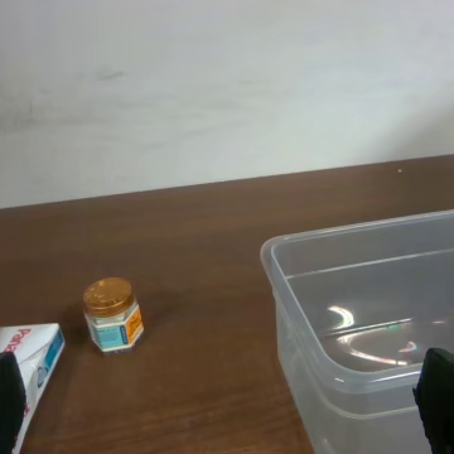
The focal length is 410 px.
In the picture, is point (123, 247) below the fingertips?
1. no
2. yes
1
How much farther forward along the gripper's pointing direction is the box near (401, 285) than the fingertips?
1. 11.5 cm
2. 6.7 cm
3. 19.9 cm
3
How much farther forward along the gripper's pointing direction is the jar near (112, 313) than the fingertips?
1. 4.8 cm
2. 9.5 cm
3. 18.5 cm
3
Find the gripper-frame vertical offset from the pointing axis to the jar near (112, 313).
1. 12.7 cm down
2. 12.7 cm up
1
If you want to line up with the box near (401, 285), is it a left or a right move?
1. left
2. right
2
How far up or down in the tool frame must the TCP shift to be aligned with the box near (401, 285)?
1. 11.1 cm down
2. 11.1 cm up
1
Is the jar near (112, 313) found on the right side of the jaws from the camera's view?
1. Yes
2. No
2
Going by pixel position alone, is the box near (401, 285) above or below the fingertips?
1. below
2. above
2
